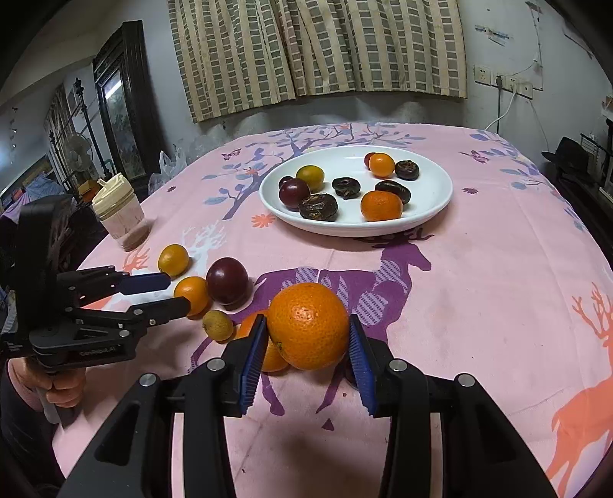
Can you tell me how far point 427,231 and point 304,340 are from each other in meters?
0.195

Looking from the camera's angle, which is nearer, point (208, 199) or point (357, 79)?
point (208, 199)

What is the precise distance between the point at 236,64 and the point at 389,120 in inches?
32.71

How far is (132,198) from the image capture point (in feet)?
1.001

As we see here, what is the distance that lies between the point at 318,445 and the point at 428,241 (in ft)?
0.671

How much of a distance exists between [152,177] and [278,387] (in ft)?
4.473

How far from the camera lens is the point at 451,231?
8.69 inches

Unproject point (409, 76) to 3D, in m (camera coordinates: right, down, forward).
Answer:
(0.398, -0.722, 0.647)

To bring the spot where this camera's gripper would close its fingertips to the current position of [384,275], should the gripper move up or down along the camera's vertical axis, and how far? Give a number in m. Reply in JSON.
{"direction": "up", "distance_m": 0.024}

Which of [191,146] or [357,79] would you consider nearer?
[357,79]

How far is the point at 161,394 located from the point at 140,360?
0.539 ft

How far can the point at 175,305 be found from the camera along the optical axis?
0.165 m

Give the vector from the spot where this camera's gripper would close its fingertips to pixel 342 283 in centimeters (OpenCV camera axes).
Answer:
(2.9, -1.7, 7.3)

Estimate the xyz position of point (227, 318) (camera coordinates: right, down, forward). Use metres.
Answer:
(-0.063, 0.045, 0.174)

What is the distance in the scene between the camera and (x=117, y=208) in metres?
0.278

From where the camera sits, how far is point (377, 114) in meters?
0.917

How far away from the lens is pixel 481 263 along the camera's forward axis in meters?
0.181

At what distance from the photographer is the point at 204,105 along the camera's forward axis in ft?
3.385

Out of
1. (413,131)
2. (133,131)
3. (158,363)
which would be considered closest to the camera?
(158,363)

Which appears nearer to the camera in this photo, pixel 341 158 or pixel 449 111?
pixel 341 158

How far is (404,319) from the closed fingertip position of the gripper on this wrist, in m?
0.080

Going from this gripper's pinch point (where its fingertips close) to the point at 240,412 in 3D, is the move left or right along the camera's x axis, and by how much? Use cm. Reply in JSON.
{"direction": "left", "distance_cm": 2.3}

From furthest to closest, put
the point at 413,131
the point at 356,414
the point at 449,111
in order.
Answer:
1. the point at 449,111
2. the point at 413,131
3. the point at 356,414

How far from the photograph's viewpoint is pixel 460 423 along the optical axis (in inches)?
1.85

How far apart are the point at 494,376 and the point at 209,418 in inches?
6.69

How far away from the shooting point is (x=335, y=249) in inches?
9.18

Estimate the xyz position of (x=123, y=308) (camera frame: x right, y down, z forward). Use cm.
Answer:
(-22.8, 5.9, 22.1)
